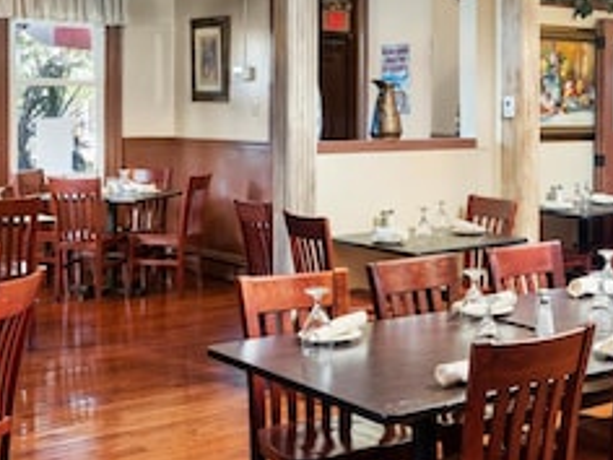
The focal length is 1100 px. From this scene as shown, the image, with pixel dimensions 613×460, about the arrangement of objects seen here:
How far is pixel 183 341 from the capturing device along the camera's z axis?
6838 mm

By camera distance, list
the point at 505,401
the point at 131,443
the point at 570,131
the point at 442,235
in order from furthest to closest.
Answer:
the point at 570,131, the point at 442,235, the point at 131,443, the point at 505,401

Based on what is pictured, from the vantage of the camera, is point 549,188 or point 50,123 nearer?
point 549,188

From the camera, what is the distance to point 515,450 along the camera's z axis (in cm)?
261

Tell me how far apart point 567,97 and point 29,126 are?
177 inches

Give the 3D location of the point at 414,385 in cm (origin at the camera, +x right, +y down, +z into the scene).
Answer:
(27, 38, 278)

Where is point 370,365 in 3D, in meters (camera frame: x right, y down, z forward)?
(0.18, 0.36, 3.00)

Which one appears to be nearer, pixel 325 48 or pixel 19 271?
pixel 19 271

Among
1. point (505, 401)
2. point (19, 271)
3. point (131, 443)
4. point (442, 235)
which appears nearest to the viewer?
point (505, 401)

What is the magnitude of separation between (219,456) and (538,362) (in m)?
2.34

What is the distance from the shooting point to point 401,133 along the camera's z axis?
7.89 meters

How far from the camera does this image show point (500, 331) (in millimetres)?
3345

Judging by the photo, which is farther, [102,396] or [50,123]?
[50,123]

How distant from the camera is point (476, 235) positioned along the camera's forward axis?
596 cm

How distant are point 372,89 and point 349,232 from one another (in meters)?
2.25

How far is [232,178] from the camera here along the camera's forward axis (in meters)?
9.16

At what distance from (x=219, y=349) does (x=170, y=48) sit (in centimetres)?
723

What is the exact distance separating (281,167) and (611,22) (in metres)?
3.66

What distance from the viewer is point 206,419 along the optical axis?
5141 millimetres

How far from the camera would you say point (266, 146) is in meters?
8.72

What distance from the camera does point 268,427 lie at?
3.48m

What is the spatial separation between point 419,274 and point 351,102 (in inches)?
231

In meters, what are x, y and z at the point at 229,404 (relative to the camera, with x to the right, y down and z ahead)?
(-0.34, 0.80, 5.39)
